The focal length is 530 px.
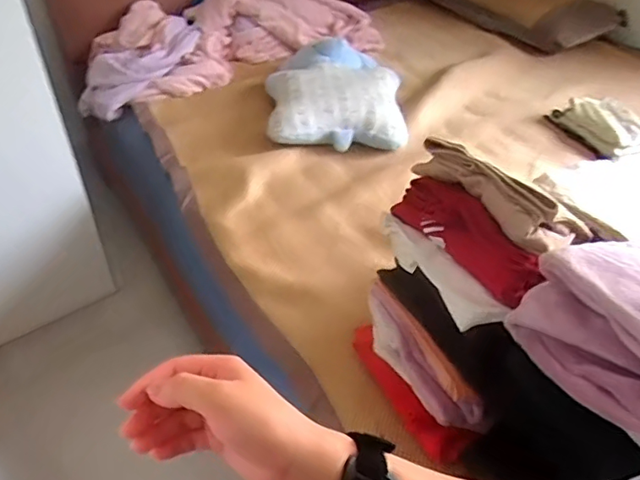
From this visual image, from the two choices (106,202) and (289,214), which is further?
(106,202)

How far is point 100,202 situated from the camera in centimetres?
185.0

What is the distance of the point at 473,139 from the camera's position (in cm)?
145.8

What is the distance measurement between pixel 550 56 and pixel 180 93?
118.3cm

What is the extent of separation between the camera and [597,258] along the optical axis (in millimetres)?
598

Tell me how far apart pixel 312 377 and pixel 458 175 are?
435mm

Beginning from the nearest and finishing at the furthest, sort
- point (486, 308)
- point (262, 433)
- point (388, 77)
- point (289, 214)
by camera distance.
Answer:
point (262, 433) < point (486, 308) < point (289, 214) < point (388, 77)

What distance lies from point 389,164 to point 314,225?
0.330 metres

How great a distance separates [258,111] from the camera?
1.524m

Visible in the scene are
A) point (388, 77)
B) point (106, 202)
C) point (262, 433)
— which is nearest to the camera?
point (262, 433)

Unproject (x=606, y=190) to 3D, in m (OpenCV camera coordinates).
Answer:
(0.766, -0.133, 1.474)

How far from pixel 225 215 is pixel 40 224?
19.86 inches

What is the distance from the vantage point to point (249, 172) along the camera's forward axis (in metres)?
1.300

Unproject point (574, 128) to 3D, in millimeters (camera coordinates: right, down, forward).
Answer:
(693, -306, 1497)

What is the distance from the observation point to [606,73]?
1.661 metres

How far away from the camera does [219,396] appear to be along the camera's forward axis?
30.5cm

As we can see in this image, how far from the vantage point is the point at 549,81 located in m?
1.679

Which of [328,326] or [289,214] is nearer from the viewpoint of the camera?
[328,326]

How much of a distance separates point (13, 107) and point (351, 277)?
2.648 feet

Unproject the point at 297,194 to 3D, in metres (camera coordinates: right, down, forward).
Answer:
(-0.057, -0.110, 1.290)

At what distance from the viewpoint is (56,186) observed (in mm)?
1259

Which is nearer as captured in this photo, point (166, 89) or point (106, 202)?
point (166, 89)

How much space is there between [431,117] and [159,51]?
33.07 inches
